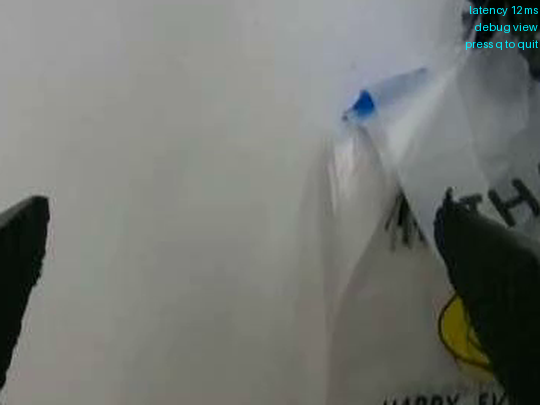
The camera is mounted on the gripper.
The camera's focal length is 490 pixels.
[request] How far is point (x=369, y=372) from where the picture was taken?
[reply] around 17.4 inches
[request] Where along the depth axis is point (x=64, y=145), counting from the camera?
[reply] around 16.3 inches
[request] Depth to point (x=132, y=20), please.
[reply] around 16.4 inches
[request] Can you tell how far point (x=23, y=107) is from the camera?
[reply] around 15.9 inches
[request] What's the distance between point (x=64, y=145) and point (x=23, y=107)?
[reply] around 1.7 inches
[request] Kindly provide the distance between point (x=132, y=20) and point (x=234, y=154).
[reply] around 4.9 inches
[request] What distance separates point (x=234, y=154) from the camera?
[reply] around 17.5 inches
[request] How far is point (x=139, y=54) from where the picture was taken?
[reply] around 16.5 inches
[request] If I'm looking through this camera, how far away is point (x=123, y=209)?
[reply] around 16.9 inches
